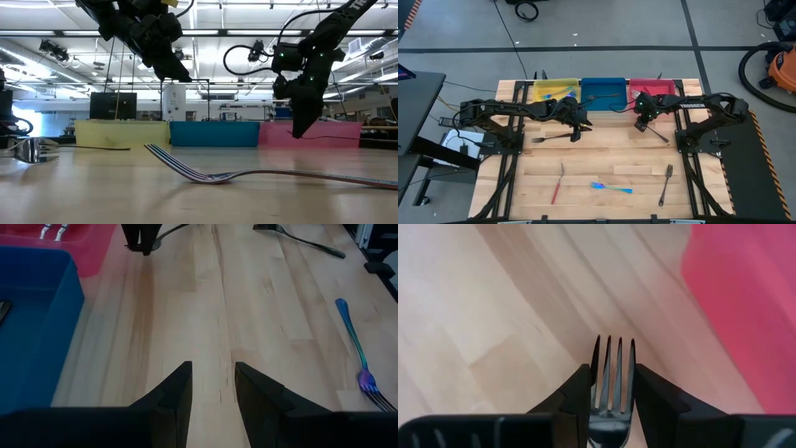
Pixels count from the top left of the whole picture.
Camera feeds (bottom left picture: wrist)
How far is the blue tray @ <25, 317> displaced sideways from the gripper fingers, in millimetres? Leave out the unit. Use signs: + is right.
-247
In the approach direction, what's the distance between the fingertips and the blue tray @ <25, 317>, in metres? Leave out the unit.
0.165
